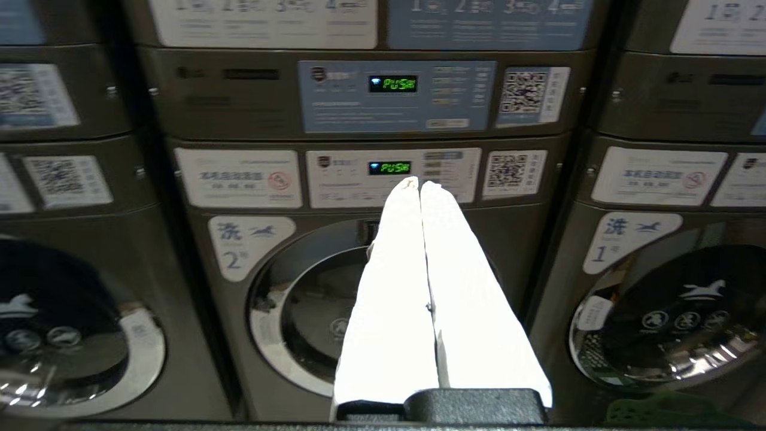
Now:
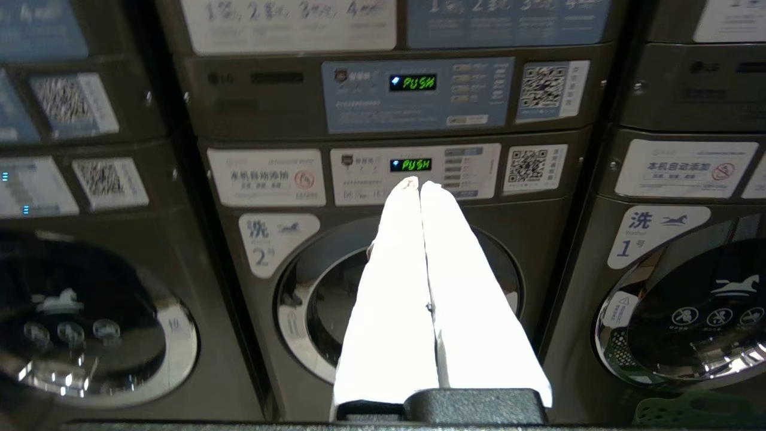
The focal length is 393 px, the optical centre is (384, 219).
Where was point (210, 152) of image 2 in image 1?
[179, 151]
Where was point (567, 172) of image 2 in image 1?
[546, 177]
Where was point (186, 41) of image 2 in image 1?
[152, 31]
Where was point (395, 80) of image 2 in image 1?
[374, 81]
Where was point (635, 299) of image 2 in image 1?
[609, 303]
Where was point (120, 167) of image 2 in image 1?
[80, 165]
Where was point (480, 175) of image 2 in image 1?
[460, 179]
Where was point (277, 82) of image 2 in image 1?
[251, 79]
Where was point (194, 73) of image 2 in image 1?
[162, 66]
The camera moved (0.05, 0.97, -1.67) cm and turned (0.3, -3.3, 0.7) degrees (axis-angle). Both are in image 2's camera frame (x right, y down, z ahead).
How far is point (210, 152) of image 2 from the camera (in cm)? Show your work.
Match in image 1: (179, 151)
Lens distortion: small
Without the rotation = (179, 151) rotated by (-0.3, 3.3, -0.7) degrees = (206, 157)
Shift in y = 157 - 152 = 5 px, too small to triangulate
Estimated depth ≈ 64.0 cm
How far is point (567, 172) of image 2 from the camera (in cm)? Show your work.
Match in image 1: (546, 177)
Lens distortion: small
Without the rotation = (546, 177) rotated by (-0.3, 3.3, -0.7) degrees = (573, 176)
Shift in x = 573 - 567 = 6 px, too small to triangulate
Estimated depth ≈ 69.1 cm
